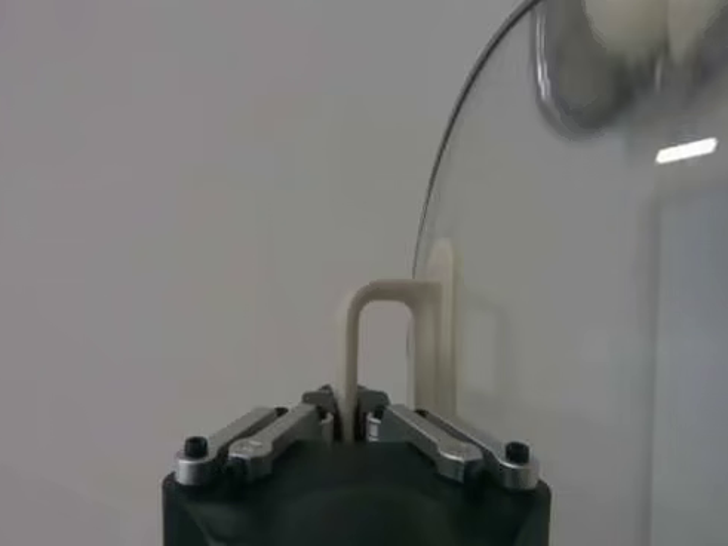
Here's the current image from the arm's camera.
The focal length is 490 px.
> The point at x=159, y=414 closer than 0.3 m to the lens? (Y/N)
N
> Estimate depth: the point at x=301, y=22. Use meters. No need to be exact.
0.57 m
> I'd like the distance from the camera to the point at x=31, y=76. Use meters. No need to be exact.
0.56 m
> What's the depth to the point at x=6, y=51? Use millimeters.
565 mm
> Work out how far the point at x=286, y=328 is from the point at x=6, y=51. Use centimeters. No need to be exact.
49 cm
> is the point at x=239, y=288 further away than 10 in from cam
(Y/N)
Y
